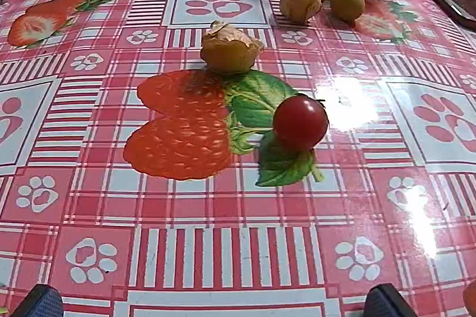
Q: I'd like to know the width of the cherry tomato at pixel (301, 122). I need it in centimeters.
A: around 2.4 centimeters
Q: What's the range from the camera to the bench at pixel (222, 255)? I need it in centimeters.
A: around 12.3 centimeters
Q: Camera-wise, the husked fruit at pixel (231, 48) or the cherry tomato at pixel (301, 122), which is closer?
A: the cherry tomato
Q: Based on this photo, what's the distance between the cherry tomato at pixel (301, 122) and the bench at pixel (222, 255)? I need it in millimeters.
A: around 62 millimeters
